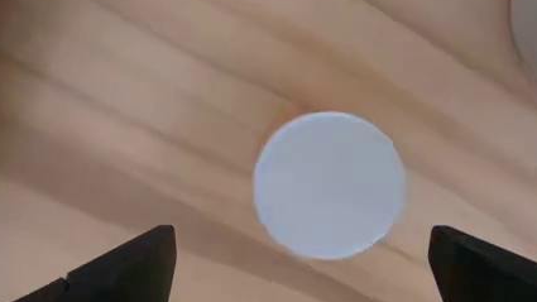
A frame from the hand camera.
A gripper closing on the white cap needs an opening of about 4.7 cm.
